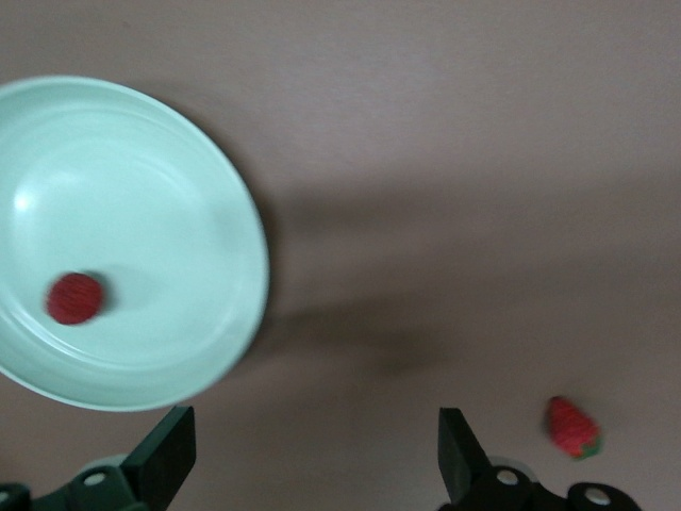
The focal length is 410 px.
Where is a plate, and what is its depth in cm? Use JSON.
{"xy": [170, 202], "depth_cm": 24.9}
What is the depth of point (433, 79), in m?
0.236
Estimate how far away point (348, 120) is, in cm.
24.1
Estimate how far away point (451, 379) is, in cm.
28.2
